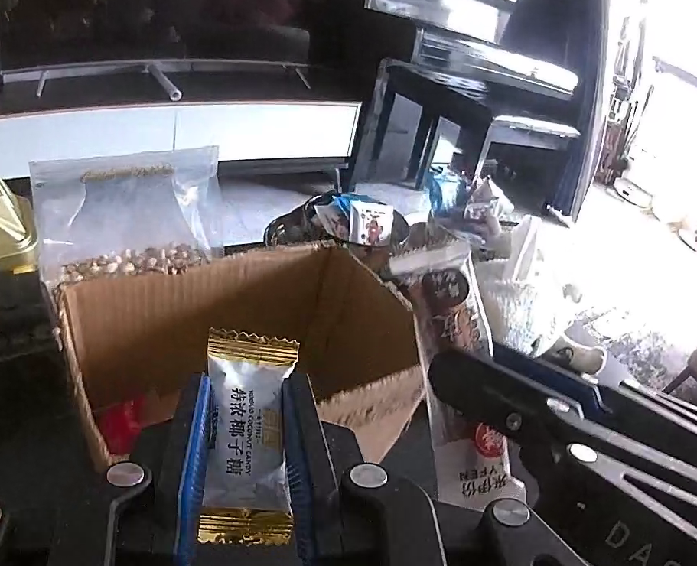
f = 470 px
What's the distance from my viewpoint to point x=457, y=431? Reply in plain English.
Roughly 15.6cm from the viewpoint.

is the camera less than 20cm away from point x=254, y=511
(yes/no)
yes

Out of point x=359, y=400 and point x=428, y=1, which is closer in? Reply in plain English.
Point x=359, y=400 is nearer the lens.

What's the camera's distance to point x=134, y=466? Reply in plain English.
It's about 7.7cm away.

